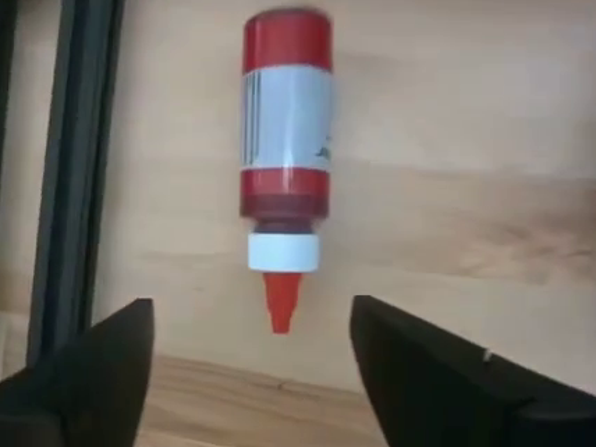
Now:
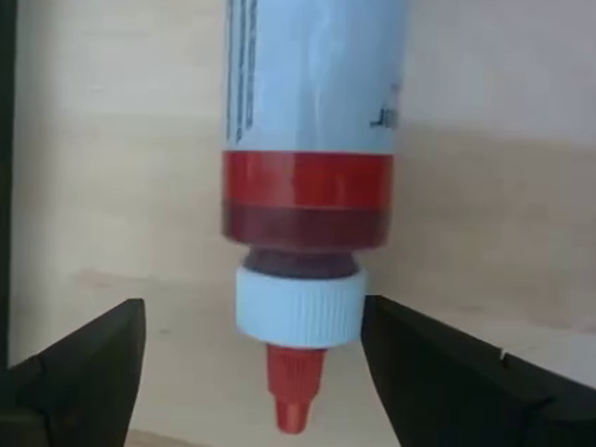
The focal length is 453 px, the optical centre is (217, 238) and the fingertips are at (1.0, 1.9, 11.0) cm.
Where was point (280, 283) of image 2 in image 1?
[273, 236]
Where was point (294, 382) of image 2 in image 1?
[282, 296]
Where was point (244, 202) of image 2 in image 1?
[253, 193]
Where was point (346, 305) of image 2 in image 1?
[309, 248]
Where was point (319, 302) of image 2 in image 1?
[294, 246]
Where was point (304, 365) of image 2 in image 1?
[287, 284]
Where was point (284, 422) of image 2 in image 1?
[276, 326]
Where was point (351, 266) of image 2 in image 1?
[310, 229]
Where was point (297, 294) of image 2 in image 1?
[282, 241]
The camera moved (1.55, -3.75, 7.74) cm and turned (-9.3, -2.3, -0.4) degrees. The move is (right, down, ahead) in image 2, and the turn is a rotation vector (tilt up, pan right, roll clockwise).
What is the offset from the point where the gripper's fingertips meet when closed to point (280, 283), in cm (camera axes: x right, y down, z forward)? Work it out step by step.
In image 1: (273, 236)
Lens distortion: small
Corrected for the turn = (273, 236) rotated by (9.3, 2.3, 0.4) degrees = (293, 162)
Disparity in y = 162 - 283 = -121 px
Pixels from centre = 162 - 238 = -76 px
Depth = (focal length × move down - pixels from centre × move ahead) / disparity = (453 × (-3.75) - (-76) × 7.74) / (-121) = (-1698.75 - (-588.24)) / (-121) = -1110.51 / (-121) = 9.2 cm
Right of the camera = (x - centre x) × depth / focal length = (280 - 217) × 9.2 / 453 = 1.3 cm
Down from the camera = (y - centre y) × depth / focal length = (283 - 238) × 9.2 / 453 = 0.9 cm
From the fingertips = (right, down, depth) - fingertips = (1.3, 0.9, 9.2) - (1.0, 1.9, 11.0) = (0.3, -1.0, -1.8) cm
Is that point where the fingertips would close? maybe
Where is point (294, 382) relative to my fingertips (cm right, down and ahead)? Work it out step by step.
In image 1: (282, 296)
Lens distortion: small
Corrected for the turn = (282, 296) rotated by (9.3, 2.3, 0.4) degrees = (300, 223)
Disparity in y = 223 - 382 = -159 px
Pixels from centre = 223 - 238 = -15 px
Depth = (focal length × move down - pixels from centre × move ahead) / disparity = (453 × (-3.75) - (-15) × 7.74) / (-159) = (-1698.75 - (-116.1)) / (-159) = -1582.65 / (-159) = 10.0 cm
Right of the camera = (x - centre x) × depth / focal length = (294 - 217) × 10.0 / 453 = 1.7 cm
Down from the camera = (y - centre y) × depth / focal length = (382 - 238) × 10.0 / 453 = 3.2 cm
From the fingertips = (right, down, depth) - fingertips = (1.7, 3.2, 10.0) - (1.0, 1.9, 11.0) = (0.7, 1.3, -1.0) cm
Is that point where the fingertips would close? yes
